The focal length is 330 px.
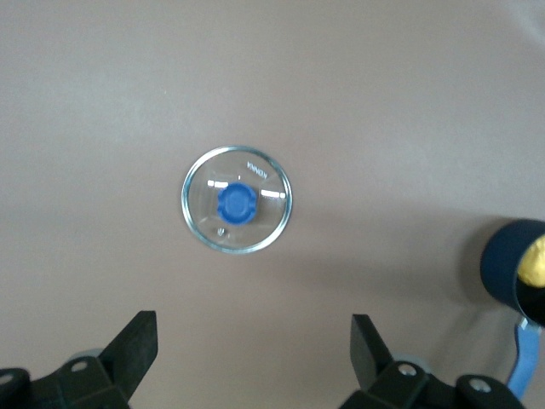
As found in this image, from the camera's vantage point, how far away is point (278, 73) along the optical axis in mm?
506

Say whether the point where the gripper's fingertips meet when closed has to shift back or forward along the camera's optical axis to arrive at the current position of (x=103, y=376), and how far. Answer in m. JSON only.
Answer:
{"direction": "back", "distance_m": 0.065}

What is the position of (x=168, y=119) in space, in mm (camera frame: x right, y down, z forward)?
(-163, -135, 501)

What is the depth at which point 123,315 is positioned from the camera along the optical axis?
1.760 feet

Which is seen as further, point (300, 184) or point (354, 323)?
point (300, 184)

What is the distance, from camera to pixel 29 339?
0.529 metres

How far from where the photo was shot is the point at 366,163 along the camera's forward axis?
53.7 centimetres

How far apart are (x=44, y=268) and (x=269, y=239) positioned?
1.173 ft

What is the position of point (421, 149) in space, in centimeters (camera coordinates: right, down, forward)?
(24.0, -9.7, 54.2)

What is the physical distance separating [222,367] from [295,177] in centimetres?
34.6

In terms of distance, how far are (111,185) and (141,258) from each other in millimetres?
124

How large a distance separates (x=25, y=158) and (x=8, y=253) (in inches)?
5.98

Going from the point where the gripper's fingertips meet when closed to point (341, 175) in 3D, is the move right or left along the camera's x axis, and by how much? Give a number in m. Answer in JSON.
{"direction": "right", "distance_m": 0.119}

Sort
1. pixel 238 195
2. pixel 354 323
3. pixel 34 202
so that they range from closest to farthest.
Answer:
pixel 354 323
pixel 238 195
pixel 34 202

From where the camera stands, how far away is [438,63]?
1.722ft

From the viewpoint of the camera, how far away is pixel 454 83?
0.531 metres

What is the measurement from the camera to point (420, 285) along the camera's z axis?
57.4 cm

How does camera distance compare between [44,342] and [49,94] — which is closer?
[49,94]

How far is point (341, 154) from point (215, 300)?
0.316 meters

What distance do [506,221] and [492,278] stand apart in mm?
104

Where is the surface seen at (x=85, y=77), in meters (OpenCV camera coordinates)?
(-0.280, -0.192, 0.483)

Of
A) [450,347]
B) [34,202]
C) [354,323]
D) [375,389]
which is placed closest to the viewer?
[375,389]

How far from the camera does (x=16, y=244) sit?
507 mm

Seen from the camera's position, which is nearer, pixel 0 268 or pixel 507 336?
pixel 0 268

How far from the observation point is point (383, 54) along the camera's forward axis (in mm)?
516

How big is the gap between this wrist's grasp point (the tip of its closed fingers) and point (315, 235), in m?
0.390

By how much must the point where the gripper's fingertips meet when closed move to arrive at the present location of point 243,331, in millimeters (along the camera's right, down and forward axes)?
(-43, 147, 394)
